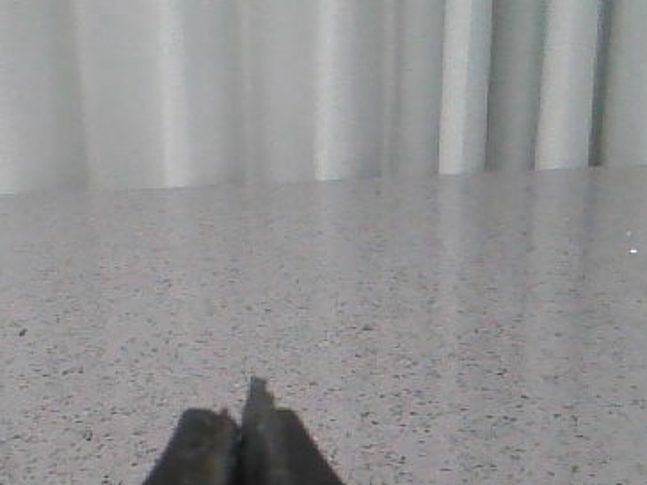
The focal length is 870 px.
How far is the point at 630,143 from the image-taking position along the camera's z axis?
32.16 inches

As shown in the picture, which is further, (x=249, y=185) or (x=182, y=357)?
(x=249, y=185)

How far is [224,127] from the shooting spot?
29.52 inches

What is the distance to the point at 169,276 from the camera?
518mm

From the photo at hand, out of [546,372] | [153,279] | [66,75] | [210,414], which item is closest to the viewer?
[210,414]

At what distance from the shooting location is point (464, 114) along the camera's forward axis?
76.4 centimetres

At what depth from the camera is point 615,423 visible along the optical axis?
0.347 m

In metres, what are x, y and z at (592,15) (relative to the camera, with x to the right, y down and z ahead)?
(0.223, -0.190, 0.766)

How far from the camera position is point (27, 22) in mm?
698

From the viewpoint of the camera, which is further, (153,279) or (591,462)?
(153,279)

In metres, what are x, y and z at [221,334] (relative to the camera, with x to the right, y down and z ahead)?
(-0.051, 0.046, 0.431)

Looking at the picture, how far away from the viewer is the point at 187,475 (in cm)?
9.7

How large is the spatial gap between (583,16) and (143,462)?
594mm

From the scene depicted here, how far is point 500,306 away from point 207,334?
15.5 centimetres

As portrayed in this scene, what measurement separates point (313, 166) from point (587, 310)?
355 mm

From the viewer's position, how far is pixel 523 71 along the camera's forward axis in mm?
784

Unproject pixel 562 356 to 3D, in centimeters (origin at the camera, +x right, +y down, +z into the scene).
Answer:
(10.8, 5.2, 40.8)

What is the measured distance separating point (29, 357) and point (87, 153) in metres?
0.367

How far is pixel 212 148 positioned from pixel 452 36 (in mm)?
222

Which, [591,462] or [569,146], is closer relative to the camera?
[591,462]

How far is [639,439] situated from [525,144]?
0.497 m

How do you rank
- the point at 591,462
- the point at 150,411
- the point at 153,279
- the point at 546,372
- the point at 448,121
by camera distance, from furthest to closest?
the point at 448,121, the point at 153,279, the point at 546,372, the point at 150,411, the point at 591,462

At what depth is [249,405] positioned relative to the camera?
0.126 meters
